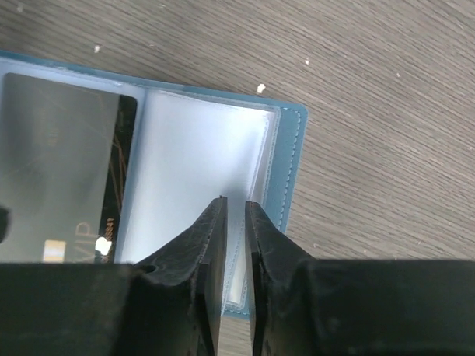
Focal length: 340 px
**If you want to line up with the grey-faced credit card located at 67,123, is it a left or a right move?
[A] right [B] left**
B

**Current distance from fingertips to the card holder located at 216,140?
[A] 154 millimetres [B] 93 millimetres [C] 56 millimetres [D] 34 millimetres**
D

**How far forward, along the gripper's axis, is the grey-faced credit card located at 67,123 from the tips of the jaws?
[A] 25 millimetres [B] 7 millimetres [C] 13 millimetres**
A

